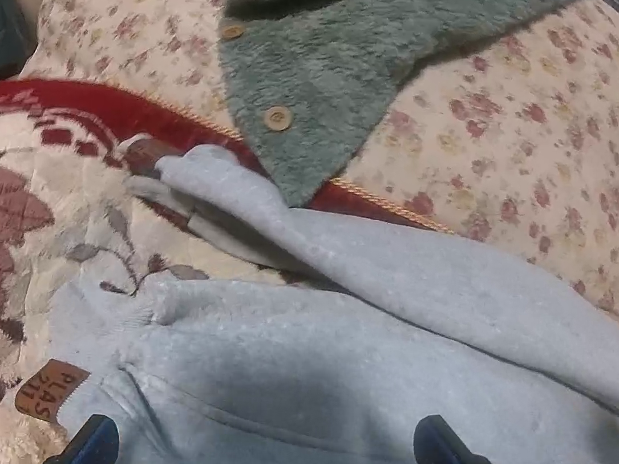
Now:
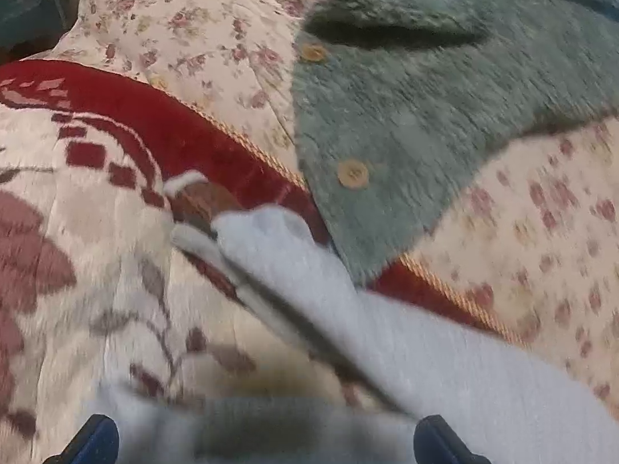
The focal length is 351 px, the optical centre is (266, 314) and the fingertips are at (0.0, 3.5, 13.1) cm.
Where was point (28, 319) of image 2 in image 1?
[17, 249]
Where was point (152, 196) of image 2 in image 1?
[112, 160]
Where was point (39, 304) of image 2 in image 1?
[26, 238]
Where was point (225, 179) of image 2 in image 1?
[170, 140]
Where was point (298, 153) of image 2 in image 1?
[230, 112]
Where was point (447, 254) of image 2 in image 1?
[380, 173]
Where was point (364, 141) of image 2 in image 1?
[283, 90]
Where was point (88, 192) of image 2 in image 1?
[60, 161]
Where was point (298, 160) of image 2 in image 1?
[232, 118]
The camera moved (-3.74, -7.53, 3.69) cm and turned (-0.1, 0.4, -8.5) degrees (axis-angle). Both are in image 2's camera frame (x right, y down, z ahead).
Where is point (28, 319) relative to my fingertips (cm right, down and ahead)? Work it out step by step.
In image 1: (17, 249)
Lens distortion: too large to triangulate
Depth: about 16.3 cm
Right of the camera: about -13.3 cm
Down from the camera: about 0.2 cm
From the fingertips = (right, down, depth) - fingertips = (-13.3, 0.2, 16.3) - (0.0, 3.5, 13.1) = (-13.3, -3.3, 3.2) cm
Is that point where the fingertips would close? no
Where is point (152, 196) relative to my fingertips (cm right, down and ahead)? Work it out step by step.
In image 1: (112, 160)
Lens distortion: too large to triangulate
Depth: about 24.9 cm
Right of the camera: about -8.8 cm
Down from the camera: about -9.1 cm
From the fingertips = (right, down, depth) - fingertips = (-8.8, -9.1, 24.9) - (0.0, 3.5, 13.1) = (-8.8, -12.6, 11.8) cm
Is that point where the fingertips would close? no
